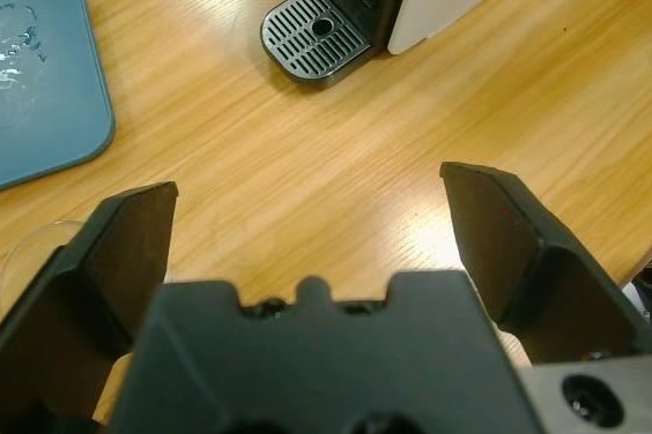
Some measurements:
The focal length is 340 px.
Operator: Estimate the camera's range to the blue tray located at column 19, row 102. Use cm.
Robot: 30.7 centimeters.
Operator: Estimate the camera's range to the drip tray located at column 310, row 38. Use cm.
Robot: 30.1 centimeters.
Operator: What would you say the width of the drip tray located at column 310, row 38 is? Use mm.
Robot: 85 millimeters.
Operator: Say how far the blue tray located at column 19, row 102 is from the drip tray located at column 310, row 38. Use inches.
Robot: 10.6 inches.
